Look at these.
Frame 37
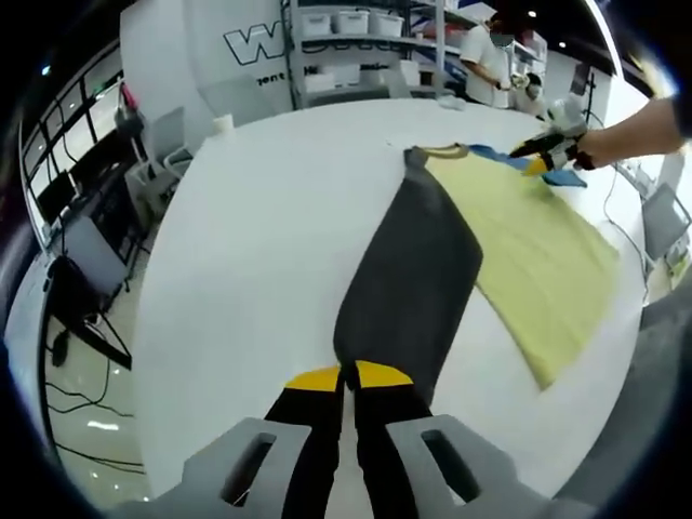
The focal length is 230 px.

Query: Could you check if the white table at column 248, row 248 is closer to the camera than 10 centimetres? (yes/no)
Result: no
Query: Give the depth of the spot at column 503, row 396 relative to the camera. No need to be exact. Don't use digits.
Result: thirteen centimetres
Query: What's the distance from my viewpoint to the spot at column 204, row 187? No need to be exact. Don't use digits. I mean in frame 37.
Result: thirty-eight centimetres
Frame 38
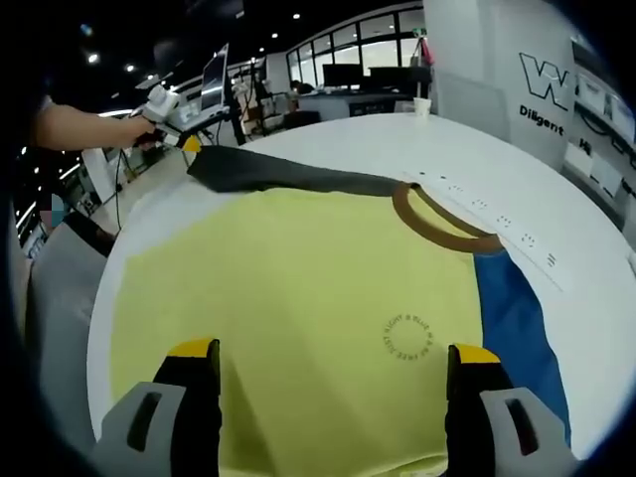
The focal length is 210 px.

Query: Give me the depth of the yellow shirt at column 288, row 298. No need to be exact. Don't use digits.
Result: sixteen centimetres
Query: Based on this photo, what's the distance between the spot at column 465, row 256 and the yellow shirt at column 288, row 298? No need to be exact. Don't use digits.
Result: sixteen centimetres
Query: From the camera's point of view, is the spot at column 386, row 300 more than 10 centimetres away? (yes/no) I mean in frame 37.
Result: yes
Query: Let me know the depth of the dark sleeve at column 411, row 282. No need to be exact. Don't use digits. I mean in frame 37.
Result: nineteen centimetres
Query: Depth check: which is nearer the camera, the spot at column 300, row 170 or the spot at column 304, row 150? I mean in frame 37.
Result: the spot at column 300, row 170
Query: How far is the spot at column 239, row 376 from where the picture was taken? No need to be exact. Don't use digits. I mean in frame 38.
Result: twelve centimetres
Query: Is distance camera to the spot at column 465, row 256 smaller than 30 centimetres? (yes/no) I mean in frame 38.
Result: yes
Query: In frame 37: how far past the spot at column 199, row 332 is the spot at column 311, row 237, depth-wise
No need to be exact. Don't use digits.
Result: eight centimetres
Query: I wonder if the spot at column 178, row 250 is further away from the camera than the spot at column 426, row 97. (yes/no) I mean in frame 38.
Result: no
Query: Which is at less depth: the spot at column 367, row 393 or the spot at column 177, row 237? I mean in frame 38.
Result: the spot at column 367, row 393
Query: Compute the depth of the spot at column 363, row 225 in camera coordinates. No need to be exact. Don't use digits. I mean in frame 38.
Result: twenty-one centimetres
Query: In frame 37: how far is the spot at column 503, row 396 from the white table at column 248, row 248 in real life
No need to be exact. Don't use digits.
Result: thirty centimetres
